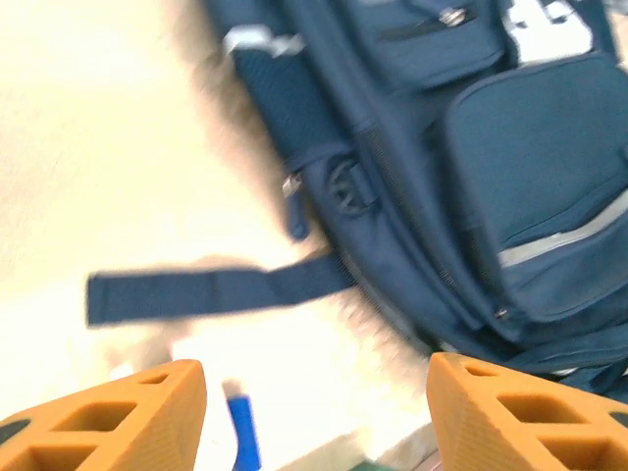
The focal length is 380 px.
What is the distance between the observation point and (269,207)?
0.771ft

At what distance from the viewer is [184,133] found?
0.742 ft

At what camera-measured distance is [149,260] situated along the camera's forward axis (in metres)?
0.20

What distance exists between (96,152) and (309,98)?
0.12 meters

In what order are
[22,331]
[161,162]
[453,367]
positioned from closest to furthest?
[453,367], [22,331], [161,162]

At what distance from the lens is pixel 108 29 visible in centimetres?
22.5

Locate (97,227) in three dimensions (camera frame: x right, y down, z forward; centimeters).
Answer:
(-10.8, -0.3, 19.3)

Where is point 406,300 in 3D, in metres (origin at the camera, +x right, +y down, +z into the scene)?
(0.055, 0.039, 0.218)

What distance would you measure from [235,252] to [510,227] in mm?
165

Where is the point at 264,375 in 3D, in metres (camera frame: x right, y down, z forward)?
(-0.025, 0.077, 0.206)

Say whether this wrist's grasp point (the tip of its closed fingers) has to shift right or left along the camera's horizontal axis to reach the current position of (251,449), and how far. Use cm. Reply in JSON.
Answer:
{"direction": "left", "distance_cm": 2.9}

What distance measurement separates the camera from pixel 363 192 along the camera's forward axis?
22.0cm

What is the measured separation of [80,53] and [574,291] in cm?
32.7

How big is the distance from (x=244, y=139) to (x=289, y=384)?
148 mm

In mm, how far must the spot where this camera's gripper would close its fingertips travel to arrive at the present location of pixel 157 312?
125

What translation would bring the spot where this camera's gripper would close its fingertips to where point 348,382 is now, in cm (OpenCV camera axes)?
(2.2, 5.3, 13.0)

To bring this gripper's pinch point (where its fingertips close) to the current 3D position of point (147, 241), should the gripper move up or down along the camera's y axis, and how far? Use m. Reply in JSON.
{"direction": "up", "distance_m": 0.030}

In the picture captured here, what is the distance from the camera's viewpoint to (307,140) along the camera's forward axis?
212 millimetres

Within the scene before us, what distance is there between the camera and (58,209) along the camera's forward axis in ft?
0.62

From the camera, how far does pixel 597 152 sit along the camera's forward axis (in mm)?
286

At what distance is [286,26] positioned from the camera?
0.736 feet

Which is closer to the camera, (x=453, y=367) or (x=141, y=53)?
(x=453, y=367)

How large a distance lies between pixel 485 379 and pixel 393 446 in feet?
0.58

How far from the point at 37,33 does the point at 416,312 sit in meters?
0.26

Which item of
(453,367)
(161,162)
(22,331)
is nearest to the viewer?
(453,367)

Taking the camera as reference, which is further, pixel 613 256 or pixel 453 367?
pixel 613 256

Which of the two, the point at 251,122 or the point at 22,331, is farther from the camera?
the point at 251,122
